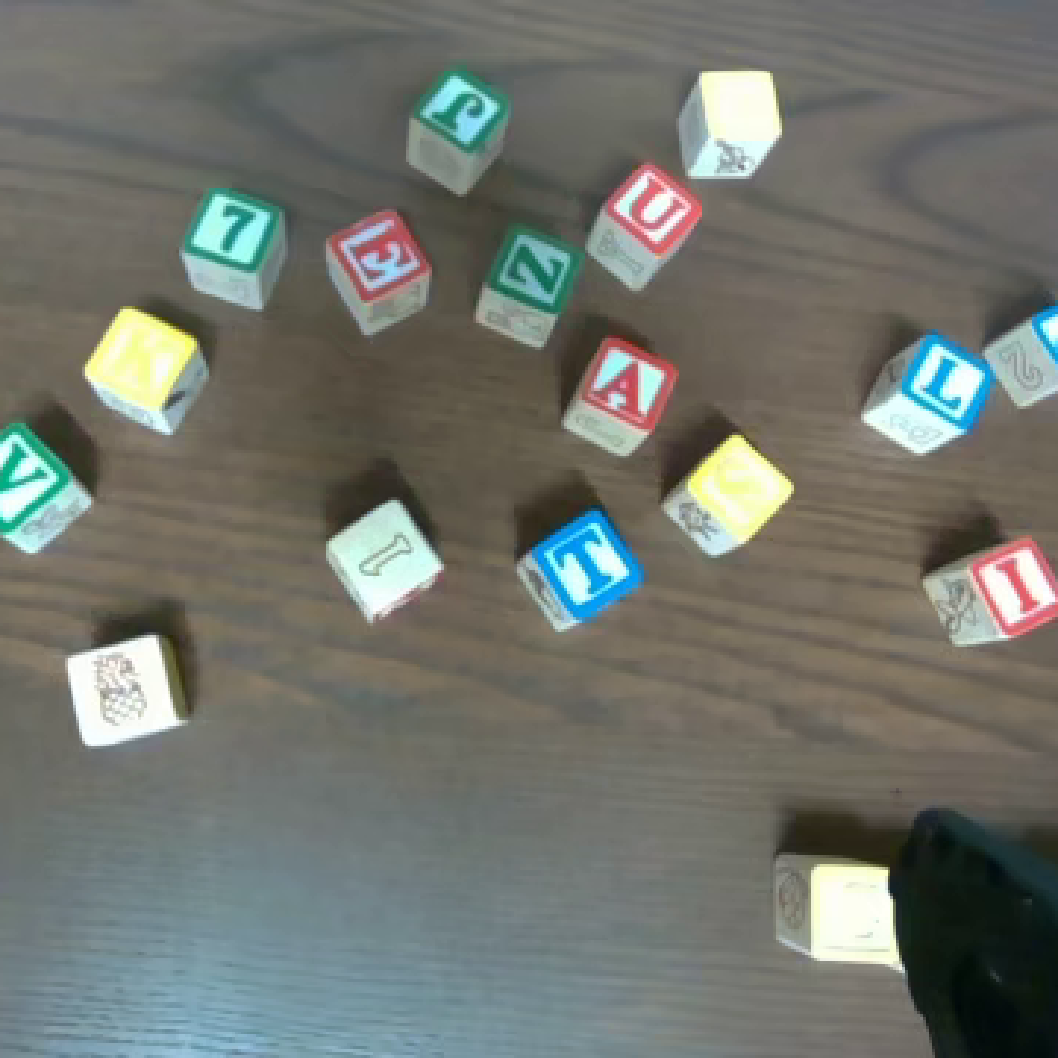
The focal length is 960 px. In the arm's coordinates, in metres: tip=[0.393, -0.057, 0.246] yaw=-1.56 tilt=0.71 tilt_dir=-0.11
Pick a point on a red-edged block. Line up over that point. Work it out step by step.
Red-edged block: at (639, 233)
Where the gripper would land: (348, 800)
Offset right in the image ≈ 0.102 m
Offset up in the image ≈ 0.210 m
Image right, in the arm's axes = (cos(yaw), sin(yaw)) = (cos(-1.56), sin(-1.56)) = (0.011, -1.000)
Image up, in the arm's axes = (-sin(yaw), cos(yaw)) = (1.000, 0.011)
Move = offset right × image right + offset up × image up = 0.102 × (0.011, -1.000) + 0.210 × (1.000, 0.011) = (0.211, -0.100) m
Target = tip + move = (0.393, -0.057) + (0.211, -0.100) = (0.604, -0.157) m
Length of the move = √(0.211² + (-0.100)²) = 0.233 m
Already lined up (within 0.02 m)? 0.233 ≥ 0.02, so no
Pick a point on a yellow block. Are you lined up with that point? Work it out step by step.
Yellow block: at (142, 354)
Where the gripper would land: (348, 800)
Offset right in the image ≈ -0.079 m
Offset up in the image ≈ 0.152 m
Image right, in the arm's axes = (cos(yaw), sin(yaw)) = (cos(-1.56), sin(-1.56)) = (0.011, -1.000)
Image up, in the arm's axes = (-sin(yaw), cos(yaw)) = (1.000, 0.011)
Move = offset right × image right + offset up × image up = -0.079 × (0.011, -1.000) + 0.152 × (1.000, 0.011) = (0.151, 0.081) m
Target = tip + move = (0.393, -0.057) + (0.151, 0.081) = (0.544, 0.024) m
Length of the move = √(0.151² + 0.081²) = 0.171 m
Lined up (within 0.02 m)? 0.171 ≥ 0.02, so no
